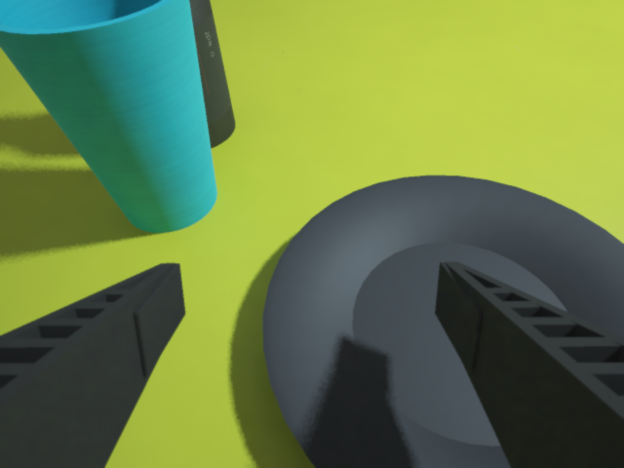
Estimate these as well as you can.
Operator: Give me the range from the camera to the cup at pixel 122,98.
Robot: 135 mm
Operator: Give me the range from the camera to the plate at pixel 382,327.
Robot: 151 mm
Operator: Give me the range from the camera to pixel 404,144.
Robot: 229 mm
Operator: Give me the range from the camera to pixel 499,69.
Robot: 281 mm
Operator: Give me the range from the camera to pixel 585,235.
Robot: 163 mm
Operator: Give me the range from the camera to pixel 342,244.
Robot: 169 mm
